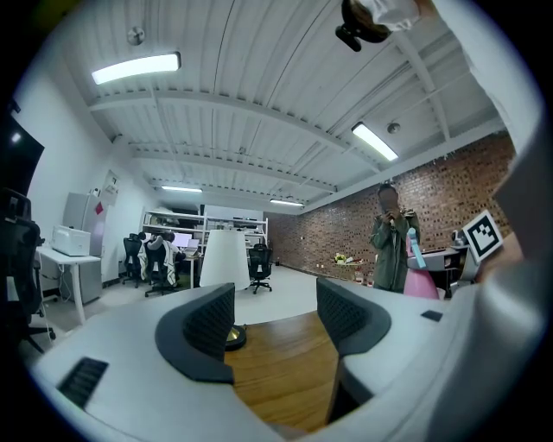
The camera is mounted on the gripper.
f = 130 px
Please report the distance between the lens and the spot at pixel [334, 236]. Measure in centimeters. Approximately 356.1 centimeters
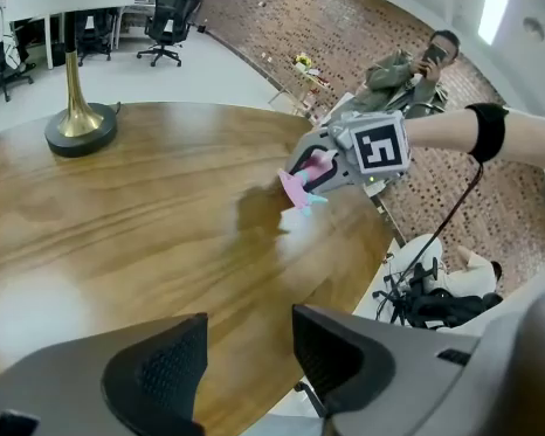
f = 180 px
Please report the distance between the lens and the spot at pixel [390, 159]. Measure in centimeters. Approximately 18.9 centimeters
